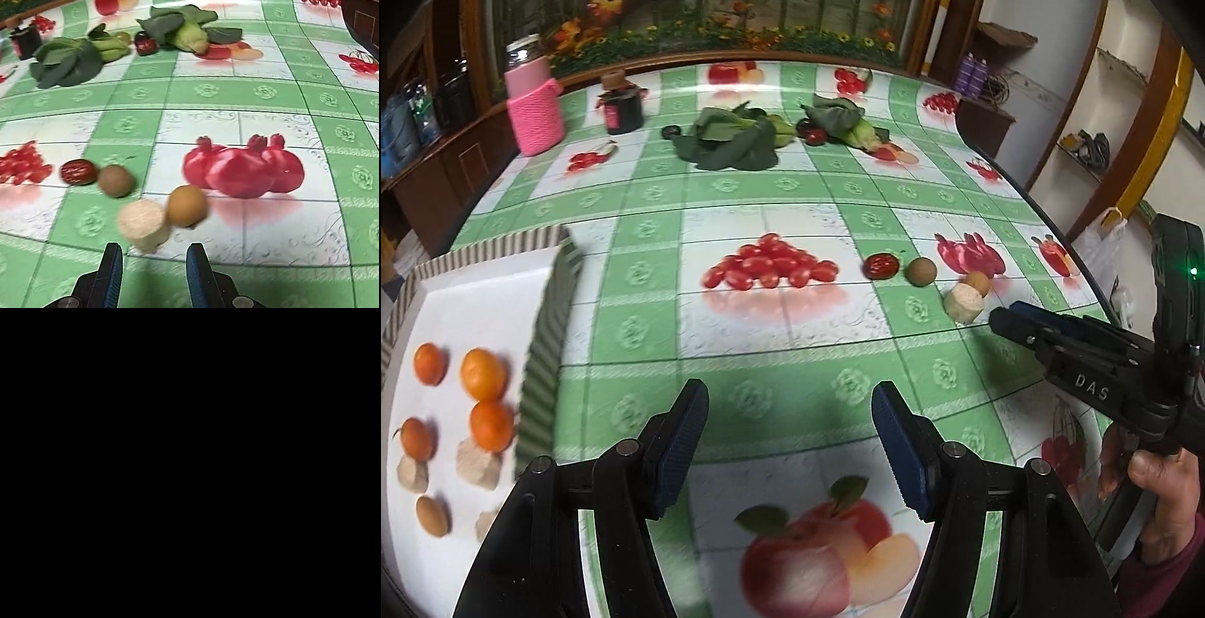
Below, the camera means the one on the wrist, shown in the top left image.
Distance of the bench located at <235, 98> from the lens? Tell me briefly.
10.0 inches or so.
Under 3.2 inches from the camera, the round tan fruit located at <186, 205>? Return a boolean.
False
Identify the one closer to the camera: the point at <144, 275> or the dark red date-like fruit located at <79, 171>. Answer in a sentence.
The point at <144, 275> is closer to the camera.
